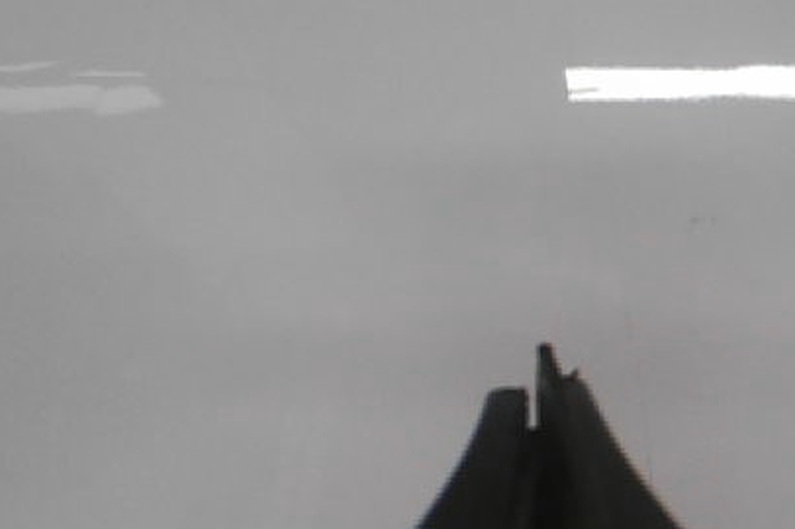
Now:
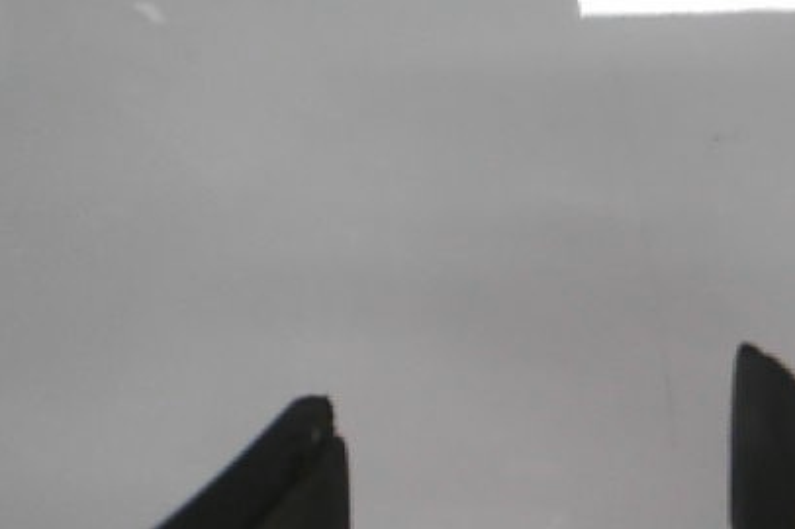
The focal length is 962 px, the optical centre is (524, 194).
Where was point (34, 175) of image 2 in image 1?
[33, 255]
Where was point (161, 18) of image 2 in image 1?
[164, 104]
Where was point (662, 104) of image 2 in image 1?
[649, 187]
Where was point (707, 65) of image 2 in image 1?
[692, 150]
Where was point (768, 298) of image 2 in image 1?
[755, 378]
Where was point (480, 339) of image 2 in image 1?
[471, 419]
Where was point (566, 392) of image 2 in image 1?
hidden
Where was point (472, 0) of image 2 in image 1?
[465, 87]
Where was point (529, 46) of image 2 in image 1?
[520, 130]
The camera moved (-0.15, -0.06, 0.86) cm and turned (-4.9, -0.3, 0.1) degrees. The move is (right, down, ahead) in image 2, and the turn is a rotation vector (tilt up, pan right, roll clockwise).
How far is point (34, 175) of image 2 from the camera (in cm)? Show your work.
Match in image 1: (33, 255)
Lens distortion: small
Without the rotation = (33, 255) rotated by (4.9, 0.3, -0.1) degrees = (40, 173)
Disparity in x = 40 - 34 = 6 px, too small to triangulate
Depth by eye ~ 37.3 cm
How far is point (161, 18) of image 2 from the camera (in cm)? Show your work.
Match in image 1: (164, 104)
Lens distortion: small
Without the rotation = (164, 104) rotated by (4.9, 0.3, -0.1) degrees = (165, 21)
Disparity in x = 165 - 161 = 4 px, too small to triangulate
Depth by eye ~ 35.8 cm
